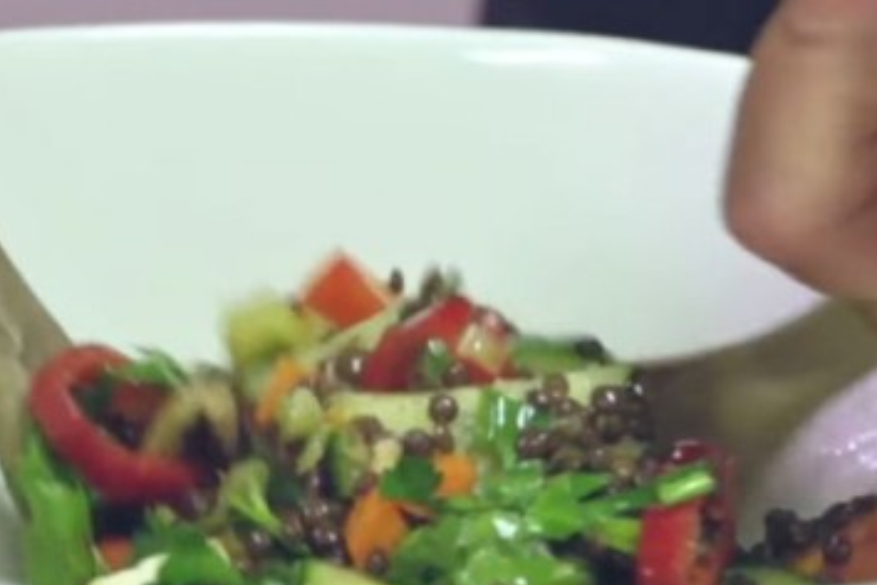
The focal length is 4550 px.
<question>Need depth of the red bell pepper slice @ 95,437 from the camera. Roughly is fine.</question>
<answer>Roughly 75cm from the viewpoint.</answer>
